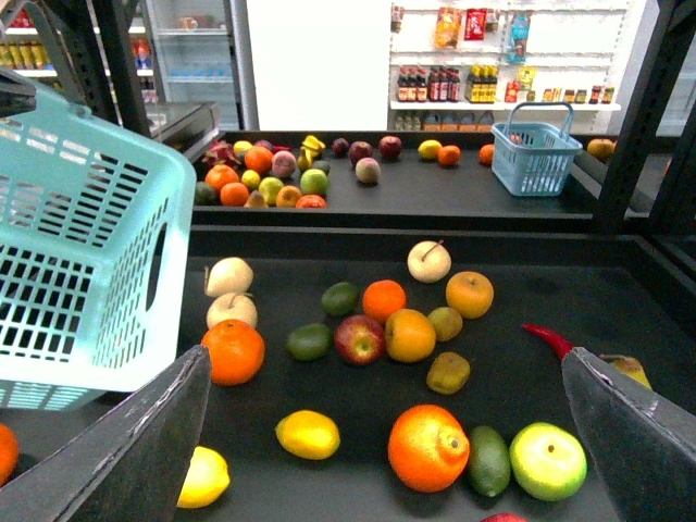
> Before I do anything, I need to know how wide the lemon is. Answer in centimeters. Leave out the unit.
8.4
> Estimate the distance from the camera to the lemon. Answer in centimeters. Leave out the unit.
55.9
